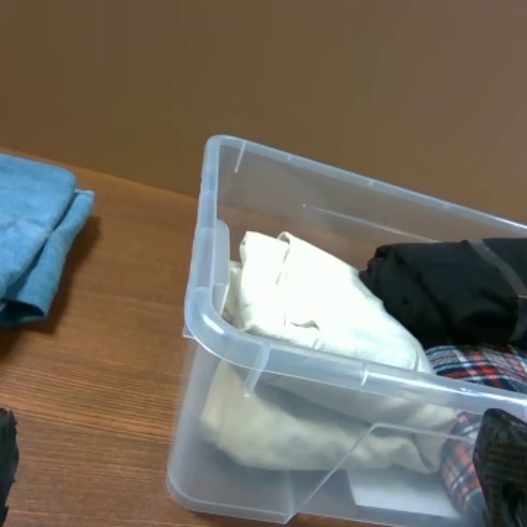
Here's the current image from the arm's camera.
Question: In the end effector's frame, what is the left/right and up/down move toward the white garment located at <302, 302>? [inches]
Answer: Right by 1.4 inches, then down by 3.9 inches

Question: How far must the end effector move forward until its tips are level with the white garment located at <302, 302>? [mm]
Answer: About 219 millimeters

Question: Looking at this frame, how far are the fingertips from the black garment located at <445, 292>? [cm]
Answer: About 30.1 centimeters

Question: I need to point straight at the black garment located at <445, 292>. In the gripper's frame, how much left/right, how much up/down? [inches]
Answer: Right by 5.8 inches, then down by 4.1 inches

